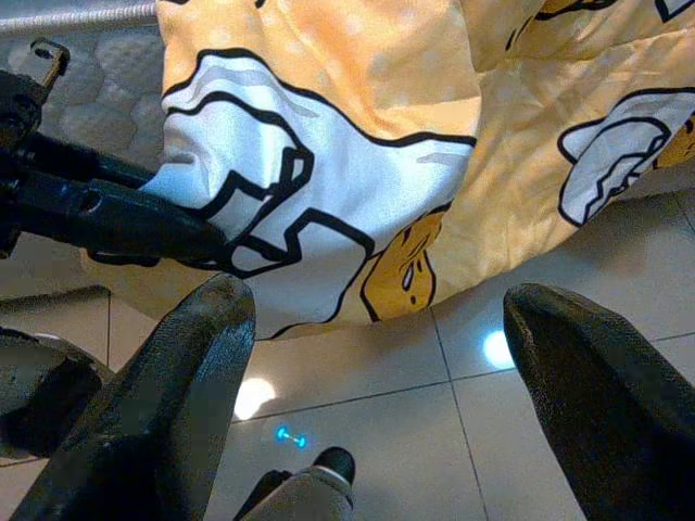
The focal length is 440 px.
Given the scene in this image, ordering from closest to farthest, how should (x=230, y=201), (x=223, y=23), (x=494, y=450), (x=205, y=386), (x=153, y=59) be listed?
(x=205, y=386)
(x=230, y=201)
(x=223, y=23)
(x=153, y=59)
(x=494, y=450)

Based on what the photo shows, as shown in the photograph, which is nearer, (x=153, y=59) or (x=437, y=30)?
(x=437, y=30)

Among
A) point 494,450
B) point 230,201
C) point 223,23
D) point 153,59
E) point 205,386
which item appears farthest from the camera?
point 494,450

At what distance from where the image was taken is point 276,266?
0.20 m

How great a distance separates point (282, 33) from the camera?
0.23m

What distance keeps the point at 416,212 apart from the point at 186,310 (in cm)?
16.9

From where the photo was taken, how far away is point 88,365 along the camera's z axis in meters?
0.38

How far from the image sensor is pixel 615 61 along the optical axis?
0.40 meters

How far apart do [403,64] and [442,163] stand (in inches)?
2.24

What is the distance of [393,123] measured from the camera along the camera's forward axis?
24.0cm

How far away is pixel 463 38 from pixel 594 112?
27.1cm

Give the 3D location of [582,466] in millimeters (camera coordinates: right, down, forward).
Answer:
(41, 37, 76)

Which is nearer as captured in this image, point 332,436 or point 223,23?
point 223,23

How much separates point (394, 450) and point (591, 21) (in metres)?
0.56

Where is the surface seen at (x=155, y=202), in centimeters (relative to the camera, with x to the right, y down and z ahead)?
(-6.9, -1.9, 15.8)

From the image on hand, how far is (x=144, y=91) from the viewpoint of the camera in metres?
0.37

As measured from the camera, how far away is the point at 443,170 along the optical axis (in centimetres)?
23.9

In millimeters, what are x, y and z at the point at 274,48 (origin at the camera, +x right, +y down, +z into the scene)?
(-37, -105, 222)

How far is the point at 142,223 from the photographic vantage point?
0.505 feet

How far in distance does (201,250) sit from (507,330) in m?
0.12

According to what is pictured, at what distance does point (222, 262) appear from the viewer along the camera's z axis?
0.18 metres

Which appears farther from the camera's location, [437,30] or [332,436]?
[332,436]

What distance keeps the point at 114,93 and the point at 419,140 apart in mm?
275
